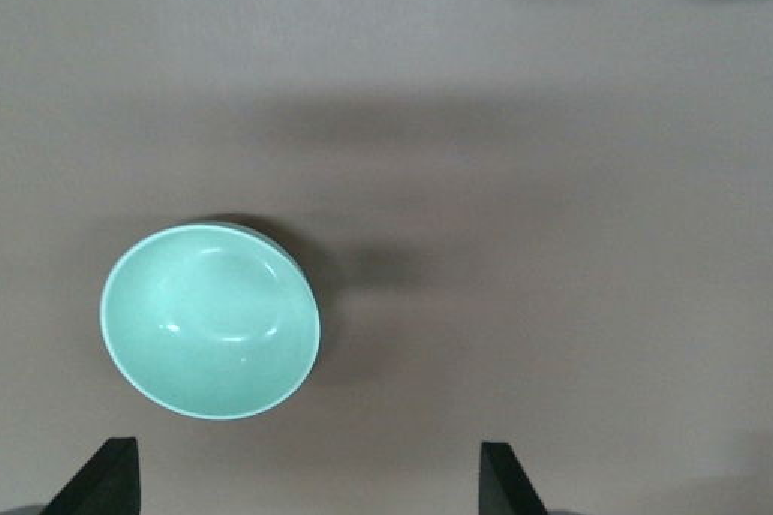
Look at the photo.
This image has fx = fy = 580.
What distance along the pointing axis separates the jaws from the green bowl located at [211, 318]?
0.242m.
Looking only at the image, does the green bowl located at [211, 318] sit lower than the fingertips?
No.
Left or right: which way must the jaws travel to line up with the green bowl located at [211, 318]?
Left.
